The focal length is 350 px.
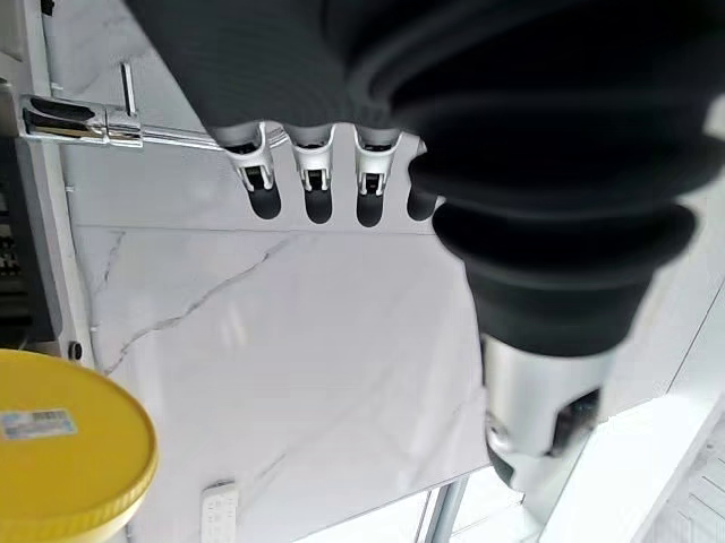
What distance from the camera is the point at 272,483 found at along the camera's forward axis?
2.590 feet

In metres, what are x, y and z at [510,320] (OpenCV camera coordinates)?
(0.027, 0.005, 0.066)

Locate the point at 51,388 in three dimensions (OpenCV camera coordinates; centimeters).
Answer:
(-26.5, 8.1, 29.6)

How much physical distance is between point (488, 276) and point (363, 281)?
2.124ft

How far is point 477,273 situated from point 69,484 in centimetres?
30.9

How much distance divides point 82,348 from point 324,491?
0.649 m

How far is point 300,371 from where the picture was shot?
2.357ft

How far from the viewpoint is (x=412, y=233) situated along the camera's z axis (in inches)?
28.41

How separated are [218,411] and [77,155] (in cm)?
46.6

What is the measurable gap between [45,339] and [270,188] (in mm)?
377

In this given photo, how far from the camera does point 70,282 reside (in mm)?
461

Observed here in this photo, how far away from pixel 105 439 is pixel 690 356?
176.0 cm

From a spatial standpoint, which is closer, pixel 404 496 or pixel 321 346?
pixel 321 346

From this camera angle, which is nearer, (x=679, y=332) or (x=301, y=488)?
(x=301, y=488)

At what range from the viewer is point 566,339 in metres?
0.065

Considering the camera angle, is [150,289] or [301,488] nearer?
[150,289]

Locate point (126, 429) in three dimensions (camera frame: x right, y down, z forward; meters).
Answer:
(-0.209, 0.119, 0.306)

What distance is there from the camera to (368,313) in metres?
0.741

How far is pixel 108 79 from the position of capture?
0.443 metres

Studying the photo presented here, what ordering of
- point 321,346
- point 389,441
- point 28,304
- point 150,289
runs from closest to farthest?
point 28,304
point 150,289
point 321,346
point 389,441

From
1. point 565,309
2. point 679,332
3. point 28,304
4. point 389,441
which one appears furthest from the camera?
point 679,332

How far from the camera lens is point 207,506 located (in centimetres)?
73.5

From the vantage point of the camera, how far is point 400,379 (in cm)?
84.3
